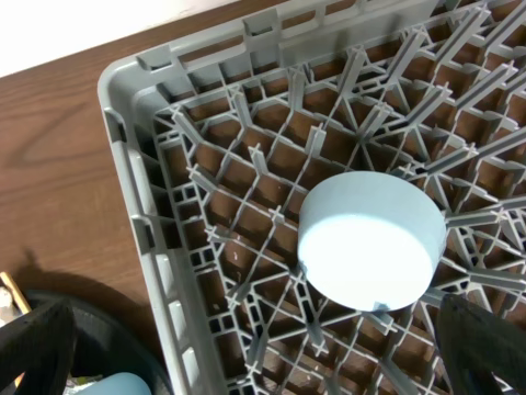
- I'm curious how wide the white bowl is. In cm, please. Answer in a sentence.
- That'd be about 10.5 cm.
